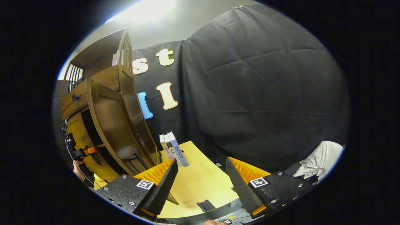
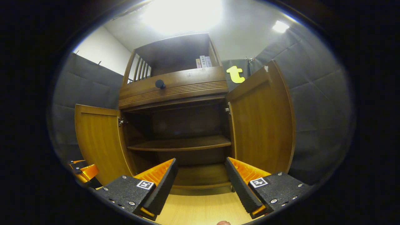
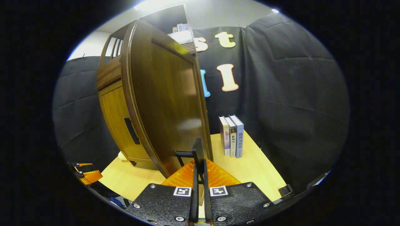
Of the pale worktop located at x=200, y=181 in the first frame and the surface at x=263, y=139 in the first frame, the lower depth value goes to the pale worktop located at x=200, y=181 in the first frame.
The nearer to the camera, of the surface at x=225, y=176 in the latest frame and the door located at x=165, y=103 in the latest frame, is the surface at x=225, y=176 in the latest frame.
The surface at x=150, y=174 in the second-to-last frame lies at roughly 8.6 cm from the camera.
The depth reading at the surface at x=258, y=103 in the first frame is 46.2 cm.
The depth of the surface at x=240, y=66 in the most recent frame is 81.4 cm.
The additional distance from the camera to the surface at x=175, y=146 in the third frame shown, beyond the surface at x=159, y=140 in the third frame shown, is 3.1 cm.
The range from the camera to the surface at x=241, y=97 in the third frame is 90.3 cm.
